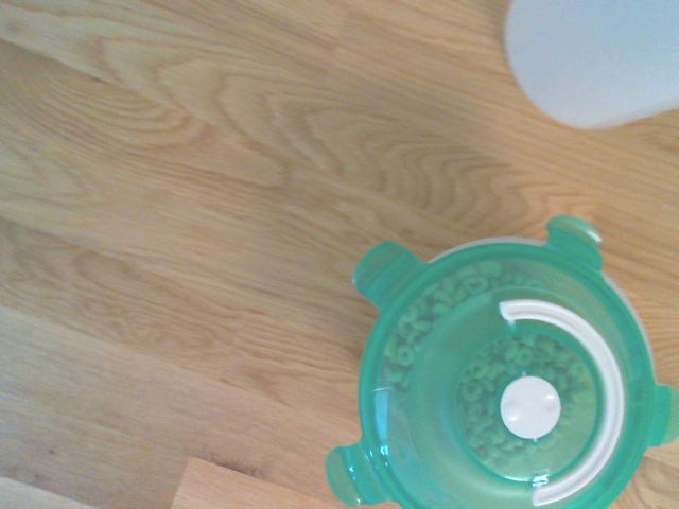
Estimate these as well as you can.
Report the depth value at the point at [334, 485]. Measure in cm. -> approx. 32 centimeters
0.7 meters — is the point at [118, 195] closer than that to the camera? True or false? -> true
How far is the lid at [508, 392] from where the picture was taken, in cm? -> approx. 30 centimeters
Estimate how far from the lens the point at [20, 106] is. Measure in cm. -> approx. 39 centimeters
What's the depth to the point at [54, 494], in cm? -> approx. 40 centimeters
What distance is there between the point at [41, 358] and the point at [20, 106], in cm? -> approx. 15 centimeters
